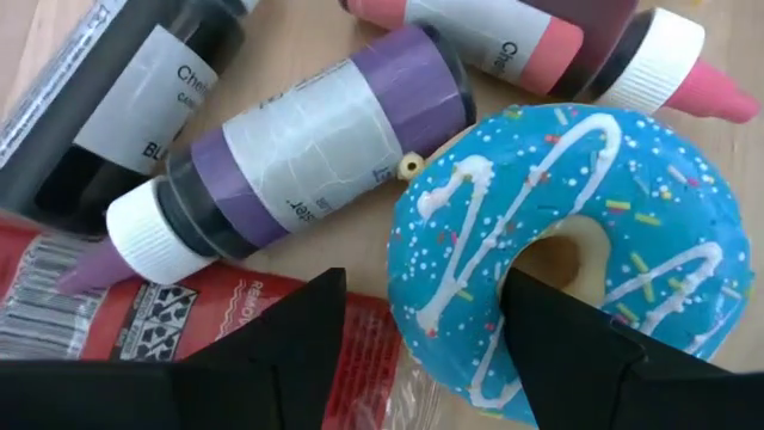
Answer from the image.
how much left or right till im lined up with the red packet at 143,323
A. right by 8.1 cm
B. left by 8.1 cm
B.
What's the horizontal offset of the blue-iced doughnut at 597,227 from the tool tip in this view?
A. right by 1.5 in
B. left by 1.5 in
A.
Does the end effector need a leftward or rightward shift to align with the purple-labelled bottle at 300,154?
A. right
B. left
B.
